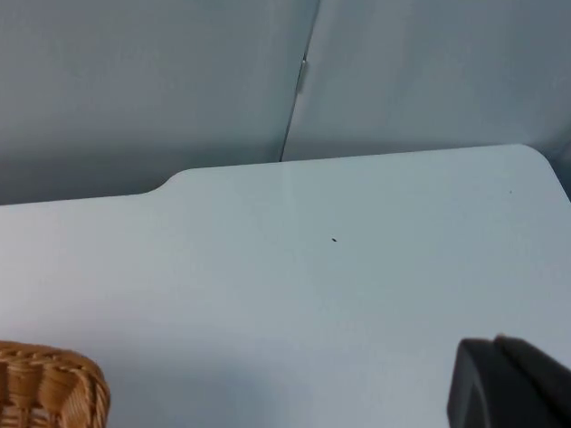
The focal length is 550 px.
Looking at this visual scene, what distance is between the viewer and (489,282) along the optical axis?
0.64m

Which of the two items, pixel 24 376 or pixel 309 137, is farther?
pixel 309 137

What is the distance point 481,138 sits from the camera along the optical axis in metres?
0.75

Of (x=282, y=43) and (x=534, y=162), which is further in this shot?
(x=534, y=162)

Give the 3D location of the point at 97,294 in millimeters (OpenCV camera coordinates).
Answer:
(-190, 82, 559)

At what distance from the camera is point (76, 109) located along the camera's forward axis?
1.913ft

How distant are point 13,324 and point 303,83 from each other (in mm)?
381

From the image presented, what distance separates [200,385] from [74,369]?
144mm

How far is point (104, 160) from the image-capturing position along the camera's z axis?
662mm

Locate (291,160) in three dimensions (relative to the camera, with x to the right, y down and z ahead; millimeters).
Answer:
(8, -70, 723)

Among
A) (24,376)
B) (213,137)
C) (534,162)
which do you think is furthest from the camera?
(534,162)

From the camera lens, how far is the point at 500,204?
0.71m

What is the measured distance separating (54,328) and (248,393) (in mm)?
197

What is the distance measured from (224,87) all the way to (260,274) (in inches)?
8.05

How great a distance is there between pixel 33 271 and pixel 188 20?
0.29 m

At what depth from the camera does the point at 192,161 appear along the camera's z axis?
693 mm

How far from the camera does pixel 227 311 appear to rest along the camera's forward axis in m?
0.57

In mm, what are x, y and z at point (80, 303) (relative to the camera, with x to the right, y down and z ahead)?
(-205, 90, 551)

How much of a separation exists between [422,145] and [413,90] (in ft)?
0.38

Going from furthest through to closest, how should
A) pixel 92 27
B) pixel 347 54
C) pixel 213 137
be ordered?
1. pixel 213 137
2. pixel 347 54
3. pixel 92 27

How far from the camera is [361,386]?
55.0 cm

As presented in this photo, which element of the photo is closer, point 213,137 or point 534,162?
point 213,137

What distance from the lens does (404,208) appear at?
2.234ft
